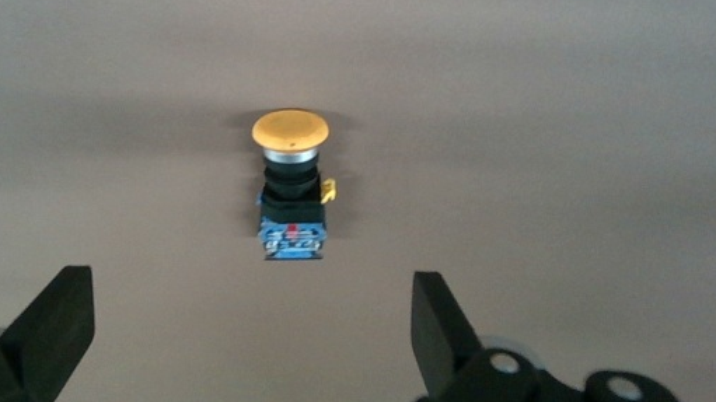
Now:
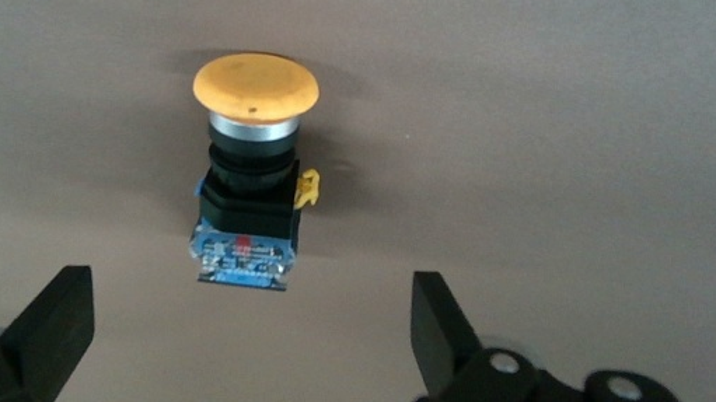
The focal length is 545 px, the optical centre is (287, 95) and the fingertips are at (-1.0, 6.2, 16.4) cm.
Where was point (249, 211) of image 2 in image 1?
[293, 208]
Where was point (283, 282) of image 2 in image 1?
[320, 253]
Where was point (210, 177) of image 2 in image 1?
[267, 189]
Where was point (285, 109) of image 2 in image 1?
[311, 142]
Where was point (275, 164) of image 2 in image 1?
[307, 176]
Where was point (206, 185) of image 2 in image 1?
[264, 195]
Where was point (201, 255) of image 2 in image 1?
[265, 242]
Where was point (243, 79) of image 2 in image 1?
[282, 126]
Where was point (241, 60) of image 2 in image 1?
[279, 115]
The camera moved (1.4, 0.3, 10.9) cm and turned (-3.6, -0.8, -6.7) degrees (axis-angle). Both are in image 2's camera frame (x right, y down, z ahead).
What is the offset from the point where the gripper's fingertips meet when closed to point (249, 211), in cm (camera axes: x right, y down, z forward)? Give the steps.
In image 1: (293, 208)
Lens distortion: small
Without the rotation = (293, 208) rotated by (3.6, 0.8, 6.7) degrees = (289, 173)
Disparity in x = 289 - 249 = 40 px
Pixels from centre = 289 - 287 = 2 px
Depth = (focal length × move right - pixels from centre × move ahead) / disparity = (545 × 1.4 - 2 × 10.9) / 40 = (763 - 21.8) / 40 = 741.2 / 40 = 18.5 cm
Right of the camera = (x - centre x) × depth / focal length = (249 - 287) × 18.5 / 545 = -1.3 cm
Down from the camera = (y - centre y) × depth / focal length = (211 - 95) × 18.5 / 545 = 3.9 cm
Offset = (right, down, depth) - fingertips = (-1.3, 3.9, 18.5) - (-1.0, 6.2, 16.4) = (-0.3, -2.3, 2.1) cm
Between the fingers? no
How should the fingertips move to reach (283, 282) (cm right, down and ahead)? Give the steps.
In image 1: (320, 253)
Lens distortion: small
Without the rotation = (320, 253) rotated by (3.6, 0.8, 6.7) degrees = (311, 220)
Disparity in y = 220 - 282 = -62 px
Pixels from centre = 220 - 95 = 125 px
Depth = (focal length × move down - pixels from centre × move ahead) / disparity = (545 × 0.3 - 125 × 10.9) / (-62) = (163.5 - 1362.5) / (-62) = -1199 / (-62) = 19.3 cm
Right of the camera = (x - centre x) × depth / focal length = (283 - 287) × 19.3 / 545 = -0.1 cm
Down from the camera = (y - centre y) × depth / focal length = (282 - 95) × 19.3 / 545 = 6.6 cm
Offset = (right, down, depth) - fingertips = (-0.1, 6.6, 19.3) - (-1.0, 6.2, 16.4) = (0.9, 0.4, 2.9) cm
Between the fingers? no
